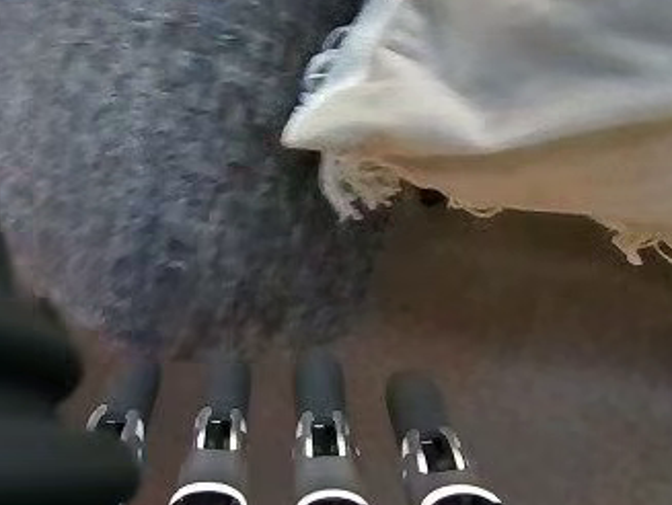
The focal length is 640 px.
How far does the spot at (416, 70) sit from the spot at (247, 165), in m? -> 0.067 meters
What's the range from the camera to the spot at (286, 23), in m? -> 0.217 meters
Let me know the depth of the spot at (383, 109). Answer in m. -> 0.213 meters
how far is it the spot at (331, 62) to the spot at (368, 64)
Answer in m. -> 0.014 meters
